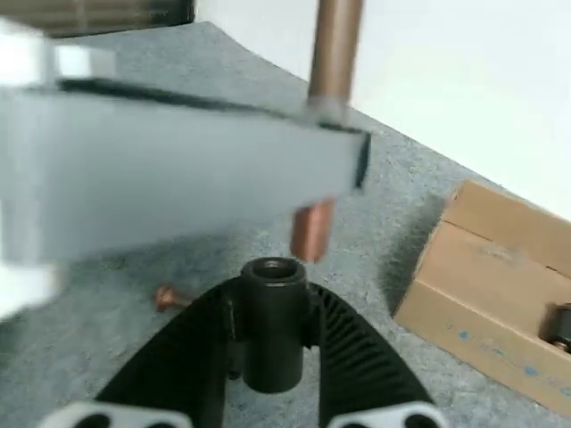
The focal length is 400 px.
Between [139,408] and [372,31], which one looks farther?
[372,31]

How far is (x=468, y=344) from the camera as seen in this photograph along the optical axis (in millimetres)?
273

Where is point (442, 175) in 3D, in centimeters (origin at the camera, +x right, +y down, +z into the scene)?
(17.3, -4.7, 48.3)

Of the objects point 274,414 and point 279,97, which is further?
point 279,97

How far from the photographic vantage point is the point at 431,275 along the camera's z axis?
1.133ft

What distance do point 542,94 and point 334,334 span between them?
436mm

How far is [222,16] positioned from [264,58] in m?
0.115

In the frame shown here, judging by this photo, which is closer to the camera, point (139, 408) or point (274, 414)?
point (139, 408)

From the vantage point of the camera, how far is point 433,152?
523mm

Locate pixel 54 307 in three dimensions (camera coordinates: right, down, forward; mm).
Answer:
(-163, 62, 271)

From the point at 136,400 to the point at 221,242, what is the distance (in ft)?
0.863

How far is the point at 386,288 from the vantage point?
327 mm

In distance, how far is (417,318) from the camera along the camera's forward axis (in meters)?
0.284

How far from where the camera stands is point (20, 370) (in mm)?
236

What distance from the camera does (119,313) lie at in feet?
0.900

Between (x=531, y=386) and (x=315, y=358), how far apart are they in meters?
0.143

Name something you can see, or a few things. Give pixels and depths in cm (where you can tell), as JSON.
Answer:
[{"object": "sleeve", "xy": [272, 277]}, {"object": "spare bolt", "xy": [165, 297], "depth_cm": 27.7}]

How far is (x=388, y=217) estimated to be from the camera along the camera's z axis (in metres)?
0.402
